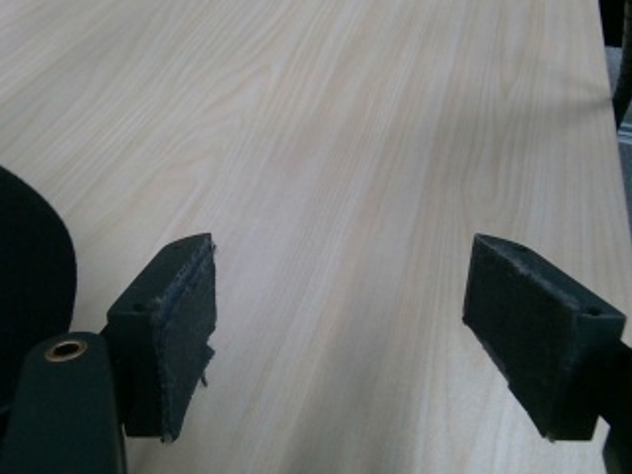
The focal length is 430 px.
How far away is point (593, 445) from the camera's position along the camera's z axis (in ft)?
0.530

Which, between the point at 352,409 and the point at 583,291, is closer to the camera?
the point at 583,291

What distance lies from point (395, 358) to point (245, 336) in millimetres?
66

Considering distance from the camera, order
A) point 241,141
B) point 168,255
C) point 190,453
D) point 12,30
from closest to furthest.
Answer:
point 168,255 < point 190,453 < point 241,141 < point 12,30

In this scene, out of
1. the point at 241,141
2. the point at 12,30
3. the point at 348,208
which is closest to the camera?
the point at 348,208

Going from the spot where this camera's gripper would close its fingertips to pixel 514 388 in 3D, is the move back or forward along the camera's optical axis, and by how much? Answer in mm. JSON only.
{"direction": "back", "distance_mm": 23}

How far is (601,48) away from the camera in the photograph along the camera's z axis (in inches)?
12.96

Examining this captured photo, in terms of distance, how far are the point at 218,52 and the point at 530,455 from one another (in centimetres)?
32.6

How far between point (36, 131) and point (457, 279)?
279 millimetres

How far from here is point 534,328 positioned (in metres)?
0.083

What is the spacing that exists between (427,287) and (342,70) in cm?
18.8

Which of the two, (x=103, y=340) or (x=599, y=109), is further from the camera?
(x=599, y=109)

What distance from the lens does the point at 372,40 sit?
0.342m

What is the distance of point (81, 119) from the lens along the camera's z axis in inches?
11.22

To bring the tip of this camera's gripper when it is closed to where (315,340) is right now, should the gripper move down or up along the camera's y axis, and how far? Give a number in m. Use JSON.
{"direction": "down", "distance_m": 0.038}

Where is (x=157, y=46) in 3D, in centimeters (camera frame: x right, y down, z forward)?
(-12.9, -15.4, 34.1)

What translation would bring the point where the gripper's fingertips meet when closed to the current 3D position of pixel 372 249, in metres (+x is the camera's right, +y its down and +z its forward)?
(0.022, -0.001, 0.105)

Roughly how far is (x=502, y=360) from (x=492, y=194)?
165 millimetres

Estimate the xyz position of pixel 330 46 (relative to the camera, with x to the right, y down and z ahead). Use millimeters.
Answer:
(11, -150, 337)

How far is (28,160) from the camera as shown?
0.261 m

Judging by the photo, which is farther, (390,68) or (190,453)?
(390,68)

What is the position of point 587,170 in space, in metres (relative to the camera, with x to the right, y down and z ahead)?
(0.157, -0.038, 0.251)

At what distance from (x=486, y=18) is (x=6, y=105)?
1.242 ft

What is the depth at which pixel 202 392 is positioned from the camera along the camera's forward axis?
175 mm

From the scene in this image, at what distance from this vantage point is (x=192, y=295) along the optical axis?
3.49 inches

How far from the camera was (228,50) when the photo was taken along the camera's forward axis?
1.101 ft

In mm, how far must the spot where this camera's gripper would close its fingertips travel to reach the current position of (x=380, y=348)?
86
